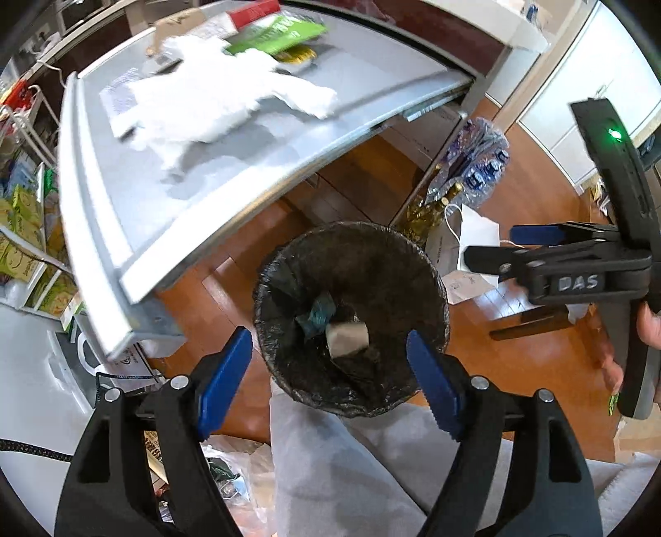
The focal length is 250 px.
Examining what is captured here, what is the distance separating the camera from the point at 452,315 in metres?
0.865

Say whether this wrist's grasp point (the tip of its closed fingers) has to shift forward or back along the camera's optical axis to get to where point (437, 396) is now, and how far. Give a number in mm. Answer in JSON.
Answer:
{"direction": "back", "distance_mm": 56}

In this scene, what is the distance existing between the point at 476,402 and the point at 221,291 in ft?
2.780

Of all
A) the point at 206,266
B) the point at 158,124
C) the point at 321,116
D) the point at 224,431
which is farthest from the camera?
the point at 206,266

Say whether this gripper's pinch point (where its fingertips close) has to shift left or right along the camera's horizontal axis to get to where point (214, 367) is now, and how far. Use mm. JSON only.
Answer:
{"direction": "left", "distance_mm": 40}

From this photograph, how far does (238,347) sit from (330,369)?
1.177 ft

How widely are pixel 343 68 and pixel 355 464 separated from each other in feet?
1.423

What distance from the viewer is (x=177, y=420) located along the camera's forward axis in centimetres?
5.2

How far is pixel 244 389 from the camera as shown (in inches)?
28.18

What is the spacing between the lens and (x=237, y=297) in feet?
2.637

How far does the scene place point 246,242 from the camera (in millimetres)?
859

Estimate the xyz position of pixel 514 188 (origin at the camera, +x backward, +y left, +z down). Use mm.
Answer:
(-1142, -1093, -475)

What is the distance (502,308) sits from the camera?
89.3 cm

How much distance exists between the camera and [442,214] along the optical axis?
0.783 metres

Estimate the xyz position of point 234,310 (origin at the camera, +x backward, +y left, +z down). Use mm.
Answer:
(-791, 308, 133)

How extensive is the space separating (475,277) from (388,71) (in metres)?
0.632

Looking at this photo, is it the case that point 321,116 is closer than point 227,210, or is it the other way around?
point 227,210

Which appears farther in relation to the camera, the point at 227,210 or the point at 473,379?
the point at 227,210

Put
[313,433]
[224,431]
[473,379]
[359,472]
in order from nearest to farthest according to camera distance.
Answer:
[473,379] → [359,472] → [313,433] → [224,431]

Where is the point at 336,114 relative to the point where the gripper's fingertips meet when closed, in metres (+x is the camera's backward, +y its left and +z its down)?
(-0.013, -0.006, -0.136)

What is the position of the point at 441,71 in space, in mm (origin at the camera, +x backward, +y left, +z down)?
(-194, -125, -219)

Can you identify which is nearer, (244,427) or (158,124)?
(158,124)

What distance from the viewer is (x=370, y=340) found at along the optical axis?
0.513 m

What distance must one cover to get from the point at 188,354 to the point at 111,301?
79.0cm

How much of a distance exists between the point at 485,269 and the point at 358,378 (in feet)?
1.031

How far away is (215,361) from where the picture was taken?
82mm

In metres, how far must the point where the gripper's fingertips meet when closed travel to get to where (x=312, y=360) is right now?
0.315
